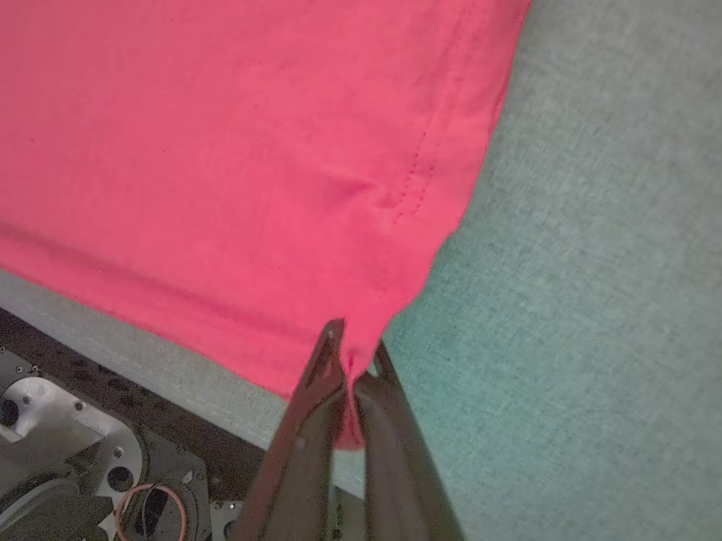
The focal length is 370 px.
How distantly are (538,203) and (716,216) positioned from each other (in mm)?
60

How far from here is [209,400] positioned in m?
0.146

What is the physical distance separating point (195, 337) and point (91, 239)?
0.201 feet

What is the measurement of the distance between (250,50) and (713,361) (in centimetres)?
19.5

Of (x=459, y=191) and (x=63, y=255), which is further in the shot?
(x=63, y=255)

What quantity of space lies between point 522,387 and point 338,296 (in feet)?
0.238

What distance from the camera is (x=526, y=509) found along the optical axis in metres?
0.129

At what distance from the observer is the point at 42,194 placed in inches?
5.87

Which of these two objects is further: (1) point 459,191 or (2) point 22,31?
(2) point 22,31

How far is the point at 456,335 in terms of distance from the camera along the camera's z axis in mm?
132

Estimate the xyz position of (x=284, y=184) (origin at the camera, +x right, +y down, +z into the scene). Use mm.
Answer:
(-28, -31, 136)

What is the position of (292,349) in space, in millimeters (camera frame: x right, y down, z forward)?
(-25, 29, 134)

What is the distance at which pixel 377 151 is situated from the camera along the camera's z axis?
0.130 meters

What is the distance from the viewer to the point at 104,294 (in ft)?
0.475

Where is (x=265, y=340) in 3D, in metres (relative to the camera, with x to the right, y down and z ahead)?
(-0.036, 0.026, 0.136)

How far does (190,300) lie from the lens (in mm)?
141

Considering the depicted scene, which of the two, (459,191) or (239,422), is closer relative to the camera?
(459,191)

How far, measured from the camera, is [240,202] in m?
0.139

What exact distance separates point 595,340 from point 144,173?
17.8 cm

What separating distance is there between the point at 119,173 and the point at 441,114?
124 millimetres

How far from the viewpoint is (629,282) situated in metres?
0.128
